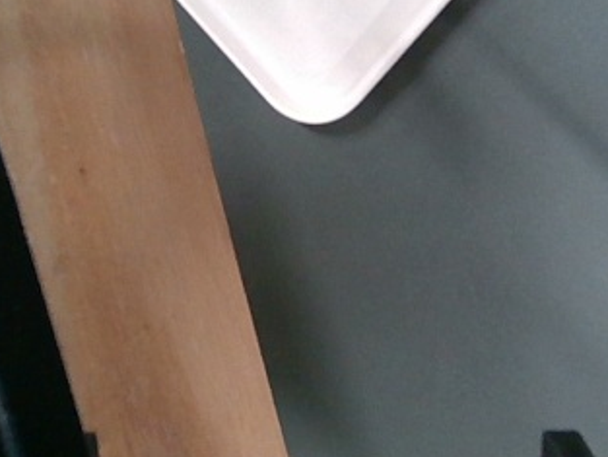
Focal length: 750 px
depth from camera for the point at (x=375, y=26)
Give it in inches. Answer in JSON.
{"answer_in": 13.2}
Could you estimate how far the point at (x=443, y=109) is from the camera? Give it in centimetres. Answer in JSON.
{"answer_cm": 33.4}
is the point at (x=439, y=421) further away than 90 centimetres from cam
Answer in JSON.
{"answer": false}
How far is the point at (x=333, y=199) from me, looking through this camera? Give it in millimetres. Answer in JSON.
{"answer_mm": 376}
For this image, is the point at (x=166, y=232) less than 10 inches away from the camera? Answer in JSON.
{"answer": true}
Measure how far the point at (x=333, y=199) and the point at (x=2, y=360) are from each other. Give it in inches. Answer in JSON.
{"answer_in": 10.9}
